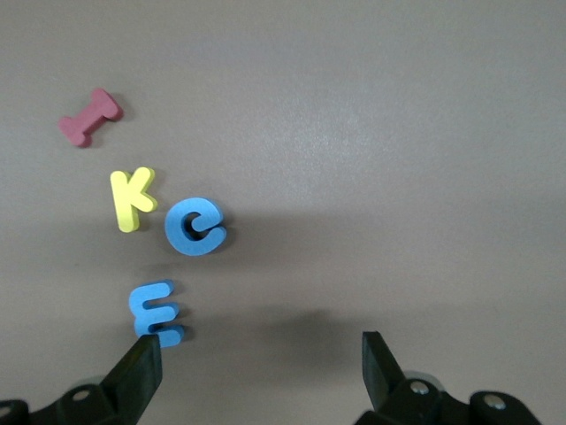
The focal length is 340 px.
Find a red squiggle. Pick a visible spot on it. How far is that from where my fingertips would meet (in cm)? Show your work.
Where the fingertips would meet: pixel (262, 338), depth: about 16.4 cm
Red squiggle: pixel (90, 115), depth: about 18.0 cm
Ahead = object depth - fingertip depth = 18.0 - 16.4 = 1.6 cm
Right of the fingertips: about -9.2 cm
Down from the fingertips: about -11.2 cm
Distance = sqrt(ahead^2 + right^2 + down^2) = sqrt(1.6^2 + (-9.2)^2 + (-11.2)^2) = 14.6 cm
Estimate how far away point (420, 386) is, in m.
0.104
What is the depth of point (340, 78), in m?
0.185
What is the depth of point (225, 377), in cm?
19.5
